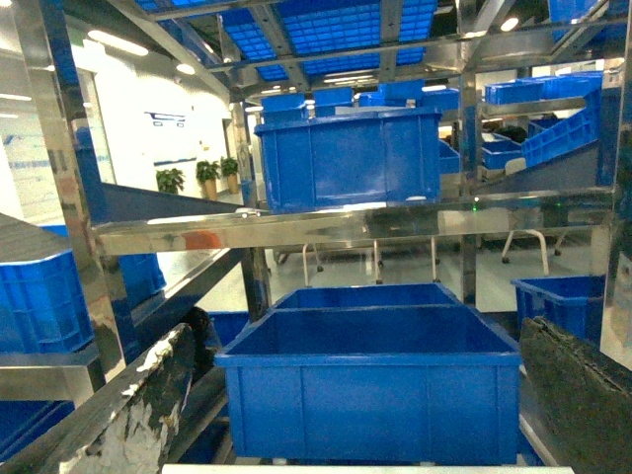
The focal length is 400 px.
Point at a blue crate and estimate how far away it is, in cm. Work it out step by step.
Pixel: (405, 384)
Opposite edges: (227, 385), (517, 385)
Apparent size = 517 - 227 = 290 px
Actual size: about 43.7 cm
Distance from the camera = focal length * actual size / apparent size = 400 * 43.7 / 290 = 60.3 cm
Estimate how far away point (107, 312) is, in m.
0.548
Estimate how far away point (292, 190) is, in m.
0.776
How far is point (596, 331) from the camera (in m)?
0.467
